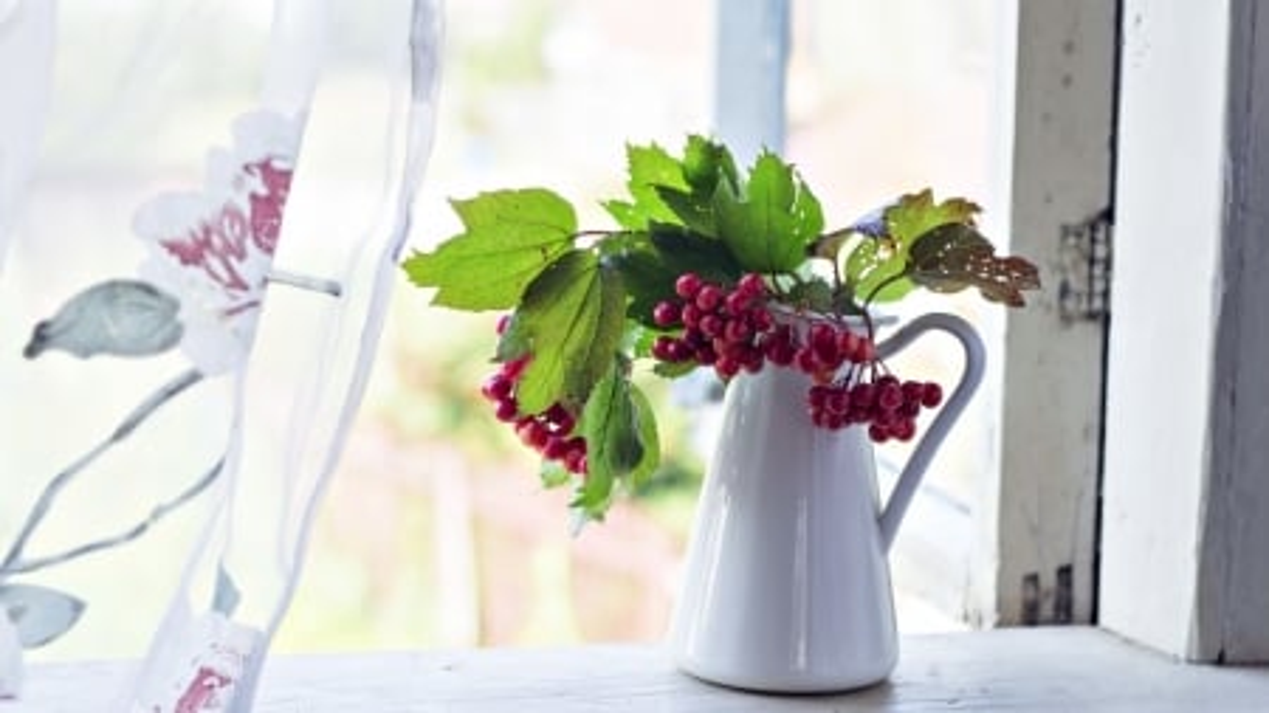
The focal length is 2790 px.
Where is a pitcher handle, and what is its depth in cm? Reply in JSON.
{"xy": [940, 418], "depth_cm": 151.1}
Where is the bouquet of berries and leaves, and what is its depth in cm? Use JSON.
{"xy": [697, 300], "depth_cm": 142.4}
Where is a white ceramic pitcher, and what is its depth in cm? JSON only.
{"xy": [799, 536], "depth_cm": 147.0}
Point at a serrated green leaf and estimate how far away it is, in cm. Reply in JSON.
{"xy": [497, 249], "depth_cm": 143.8}
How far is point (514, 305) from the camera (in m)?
1.441
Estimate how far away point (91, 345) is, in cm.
123.9
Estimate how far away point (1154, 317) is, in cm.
158.9
